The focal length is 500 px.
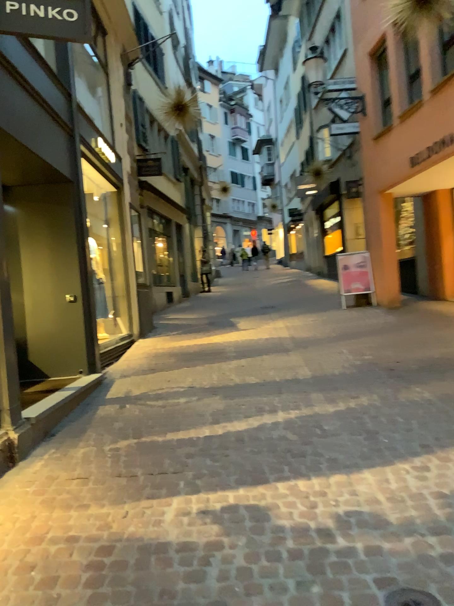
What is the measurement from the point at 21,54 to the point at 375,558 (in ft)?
14.9

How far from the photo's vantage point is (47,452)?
3.57 meters

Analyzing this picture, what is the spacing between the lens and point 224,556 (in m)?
2.19

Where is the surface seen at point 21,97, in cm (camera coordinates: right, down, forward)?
(-174, -170, 425)

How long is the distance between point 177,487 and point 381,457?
1.26 meters

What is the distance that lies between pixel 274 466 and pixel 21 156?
358 centimetres

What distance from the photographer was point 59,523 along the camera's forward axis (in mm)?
2572

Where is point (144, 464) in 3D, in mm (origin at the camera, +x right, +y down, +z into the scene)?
(-534, 1094, 3264)

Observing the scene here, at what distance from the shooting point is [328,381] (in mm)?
4996

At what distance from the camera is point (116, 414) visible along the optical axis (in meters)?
4.38

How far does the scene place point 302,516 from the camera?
8.14ft

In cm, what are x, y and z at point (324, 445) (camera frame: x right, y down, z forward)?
(66, 100, 337)

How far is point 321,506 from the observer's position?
2559 mm

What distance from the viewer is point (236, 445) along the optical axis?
3.50 metres

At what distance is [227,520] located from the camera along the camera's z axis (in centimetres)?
249

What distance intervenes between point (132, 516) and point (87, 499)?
1.20ft

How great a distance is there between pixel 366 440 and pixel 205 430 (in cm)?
120
